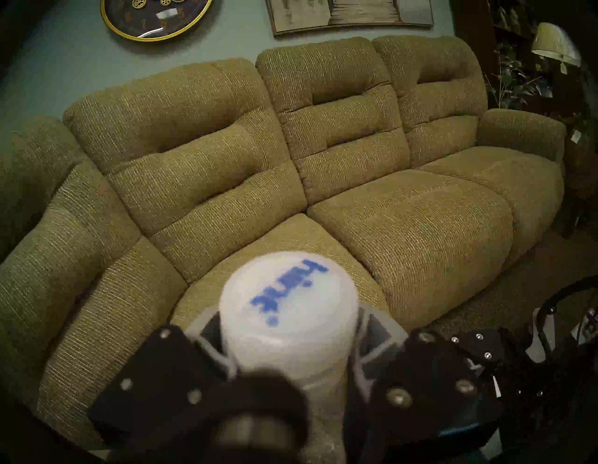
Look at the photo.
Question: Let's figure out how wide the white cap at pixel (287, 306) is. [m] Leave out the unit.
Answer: 0.052

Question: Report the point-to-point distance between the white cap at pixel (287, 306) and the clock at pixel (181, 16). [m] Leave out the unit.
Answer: 1.404

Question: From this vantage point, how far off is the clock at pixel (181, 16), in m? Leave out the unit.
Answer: 0.850

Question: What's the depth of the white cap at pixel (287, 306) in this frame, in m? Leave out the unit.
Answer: 0.079

